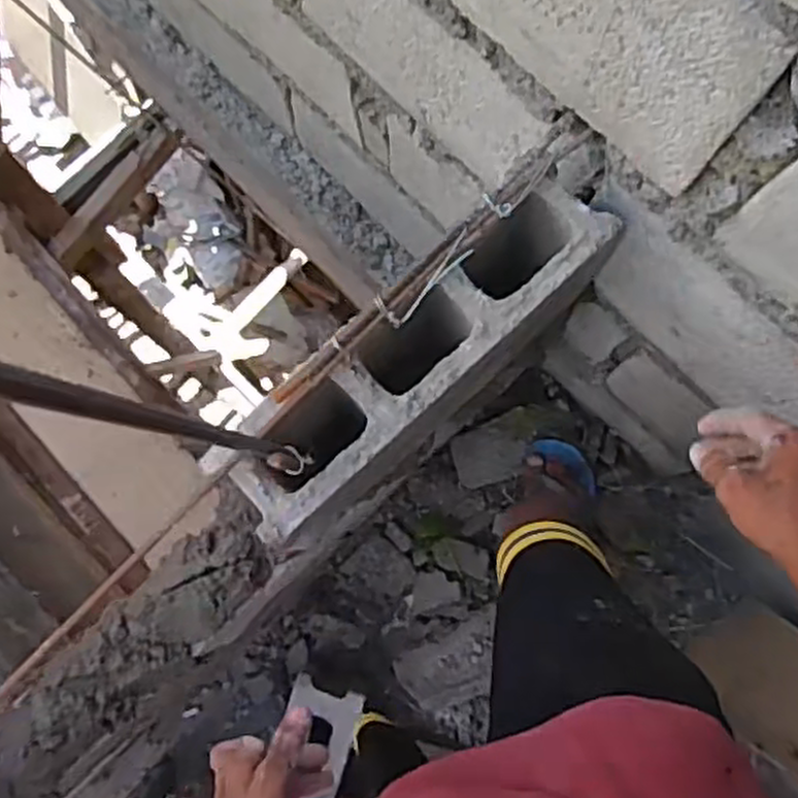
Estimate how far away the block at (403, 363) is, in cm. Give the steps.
Edge pixels: (266, 542), (609, 213)
True size ≈ 42.9 cm
Size in the image = √((609 − 266)² + (542 − 213)²) = 475 px
Focal length ≈ 790 px
Distance from the camera = focal length × true size ÷ size in the image = 790 × 42.9 ÷ 475 = 71.3 cm
